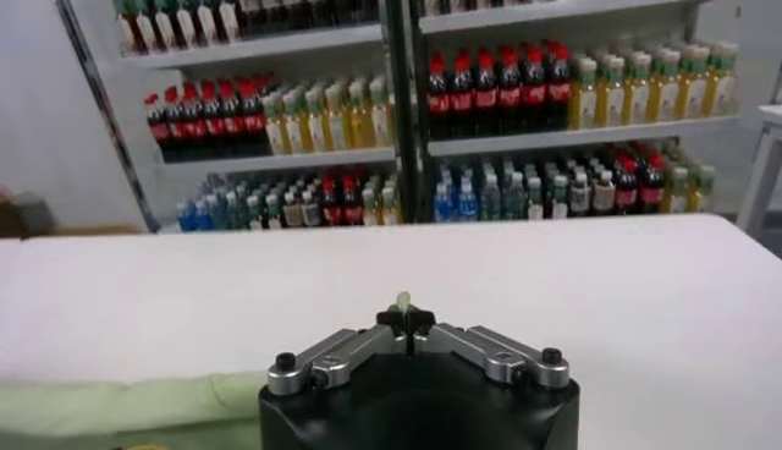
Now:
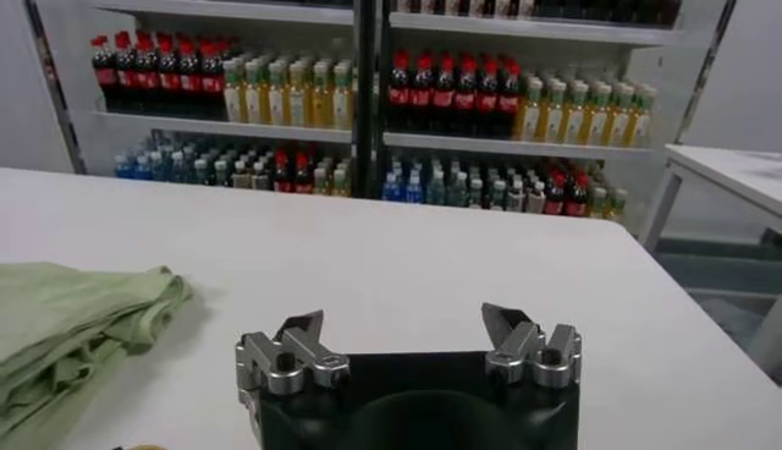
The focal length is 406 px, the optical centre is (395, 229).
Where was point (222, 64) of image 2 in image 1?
[262, 101]
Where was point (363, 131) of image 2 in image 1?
[406, 145]
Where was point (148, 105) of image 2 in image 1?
[200, 152]
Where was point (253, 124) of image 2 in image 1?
[297, 154]
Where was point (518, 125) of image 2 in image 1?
[574, 113]
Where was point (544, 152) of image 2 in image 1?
[607, 137]
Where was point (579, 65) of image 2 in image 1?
[636, 35]
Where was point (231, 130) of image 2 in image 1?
[278, 163]
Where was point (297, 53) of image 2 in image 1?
[331, 77]
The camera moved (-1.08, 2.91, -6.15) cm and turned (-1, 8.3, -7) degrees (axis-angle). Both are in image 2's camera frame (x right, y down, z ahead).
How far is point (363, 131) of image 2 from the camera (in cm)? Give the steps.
Match in image 1: (406, 145)
Lens distortion: small
With the camera's turn undone = (406, 145) rotated by (1, -8.3, 7) degrees = (358, 136)
Shift in x = 358 − 363 = -5 px, too small to triangulate
Estimated depth ≈ 126.8 cm
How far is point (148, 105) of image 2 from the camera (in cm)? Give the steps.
Match in image 1: (200, 152)
Lens distortion: small
With the camera's turn undone = (200, 152) rotated by (1, -8.3, 7) degrees = (133, 109)
Shift in x = 133 − 148 = -15 px
Pixels from centre = 133 − 395 = -262 px
Depth = (focal length × move right − pixels from centre × move ahead) ÷ shift = (406 × (-1.08) − (-262) × (-6.15)) ÷ (-15) = (-438.48 − 1611.3) ÷ (-15) = -2049.78 ÷ (-15) = 136.7 cm
